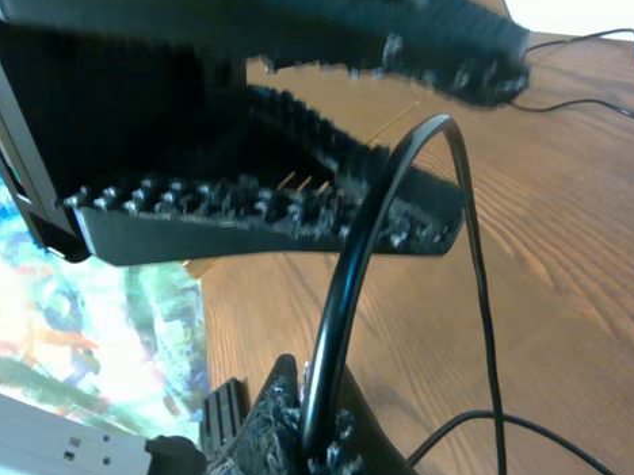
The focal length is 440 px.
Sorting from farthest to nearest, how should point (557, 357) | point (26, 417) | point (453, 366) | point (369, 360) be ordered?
point (369, 360), point (453, 366), point (557, 357), point (26, 417)

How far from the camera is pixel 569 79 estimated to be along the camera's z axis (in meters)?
0.658

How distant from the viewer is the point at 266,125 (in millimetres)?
117

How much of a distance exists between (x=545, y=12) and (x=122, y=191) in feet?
2.911

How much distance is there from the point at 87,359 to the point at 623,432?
994 millimetres

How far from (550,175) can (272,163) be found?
1.755 ft

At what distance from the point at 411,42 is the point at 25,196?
88 mm

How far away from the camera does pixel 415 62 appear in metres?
0.061

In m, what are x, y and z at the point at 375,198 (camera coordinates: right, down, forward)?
(0.011, -0.007, 0.083)

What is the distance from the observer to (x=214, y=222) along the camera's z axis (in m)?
0.082

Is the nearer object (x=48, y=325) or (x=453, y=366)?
(x=453, y=366)

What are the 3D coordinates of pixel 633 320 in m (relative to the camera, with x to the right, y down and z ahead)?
(0.274, 0.072, 0.391)

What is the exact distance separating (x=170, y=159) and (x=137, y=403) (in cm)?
113.8

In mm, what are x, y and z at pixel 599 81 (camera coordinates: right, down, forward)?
(391, -216, 620)

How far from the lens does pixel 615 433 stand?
34.5 cm

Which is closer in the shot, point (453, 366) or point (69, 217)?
point (69, 217)

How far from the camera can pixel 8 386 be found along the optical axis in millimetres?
951

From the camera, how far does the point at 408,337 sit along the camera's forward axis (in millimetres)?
516

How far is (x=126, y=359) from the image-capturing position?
3.291 feet

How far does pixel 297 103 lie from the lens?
11.8cm

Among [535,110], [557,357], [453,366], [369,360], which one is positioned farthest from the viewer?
[535,110]

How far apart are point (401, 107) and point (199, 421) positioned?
0.669m

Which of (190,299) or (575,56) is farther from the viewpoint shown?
(190,299)
